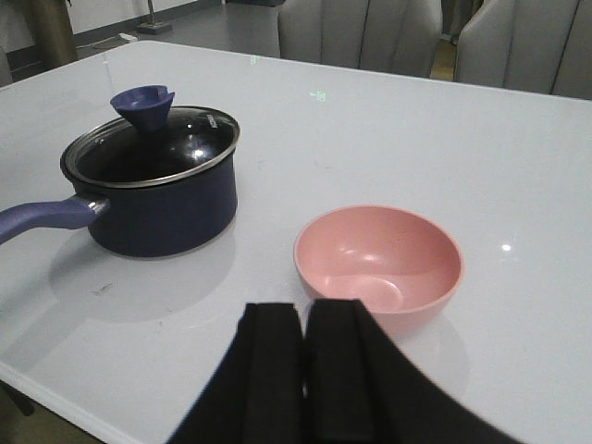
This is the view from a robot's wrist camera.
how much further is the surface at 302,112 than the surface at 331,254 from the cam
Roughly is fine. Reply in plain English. 0.34 meters, approximately.
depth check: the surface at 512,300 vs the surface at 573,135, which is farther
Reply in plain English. The surface at 573,135 is the more distant one.
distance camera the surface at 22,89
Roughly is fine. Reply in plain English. Looks like 0.86 meters.
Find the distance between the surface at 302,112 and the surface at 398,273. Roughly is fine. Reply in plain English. I get 0.42 meters.
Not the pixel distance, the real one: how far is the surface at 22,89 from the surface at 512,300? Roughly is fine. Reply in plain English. 0.89 meters or so.
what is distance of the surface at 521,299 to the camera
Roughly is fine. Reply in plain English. Estimated at 0.40 meters.
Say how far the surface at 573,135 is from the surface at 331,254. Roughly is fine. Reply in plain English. Approximately 0.47 meters.
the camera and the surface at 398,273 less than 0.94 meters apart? yes
